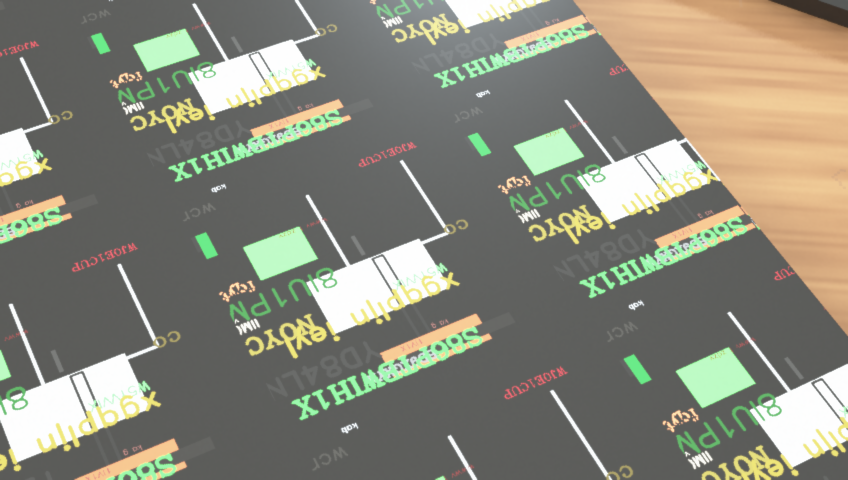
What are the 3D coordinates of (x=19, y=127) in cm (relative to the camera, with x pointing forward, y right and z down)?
(29.2, -8.6, -2.4)

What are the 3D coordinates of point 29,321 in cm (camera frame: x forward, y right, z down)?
(26.2, -7.5, 1.6)

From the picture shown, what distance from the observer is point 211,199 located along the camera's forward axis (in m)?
0.282

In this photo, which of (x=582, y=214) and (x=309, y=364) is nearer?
(x=309, y=364)

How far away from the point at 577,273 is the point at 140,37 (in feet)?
0.371

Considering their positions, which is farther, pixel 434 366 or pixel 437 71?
pixel 437 71

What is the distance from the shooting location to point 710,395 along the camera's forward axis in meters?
0.259

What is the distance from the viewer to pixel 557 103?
0.302 m

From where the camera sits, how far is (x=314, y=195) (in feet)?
0.931

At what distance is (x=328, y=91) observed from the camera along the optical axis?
0.302 metres

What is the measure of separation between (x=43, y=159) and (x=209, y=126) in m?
0.035

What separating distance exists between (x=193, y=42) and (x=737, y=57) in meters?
0.130

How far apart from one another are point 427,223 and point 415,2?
0.065 meters

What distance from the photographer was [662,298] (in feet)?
0.893

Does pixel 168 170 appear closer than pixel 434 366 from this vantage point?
No

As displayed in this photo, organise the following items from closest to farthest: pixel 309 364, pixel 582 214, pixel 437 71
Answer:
1. pixel 309 364
2. pixel 582 214
3. pixel 437 71

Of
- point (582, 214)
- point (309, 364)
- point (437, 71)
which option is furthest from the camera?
point (437, 71)

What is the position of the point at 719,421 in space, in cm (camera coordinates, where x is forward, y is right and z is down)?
(25.6, 5.5, 3.4)

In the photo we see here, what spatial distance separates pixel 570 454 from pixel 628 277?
4.2 cm

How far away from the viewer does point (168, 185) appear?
0.931 ft

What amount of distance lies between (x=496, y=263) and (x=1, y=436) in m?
0.100

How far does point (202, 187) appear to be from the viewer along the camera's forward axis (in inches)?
11.18

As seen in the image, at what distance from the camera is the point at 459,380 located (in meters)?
0.259
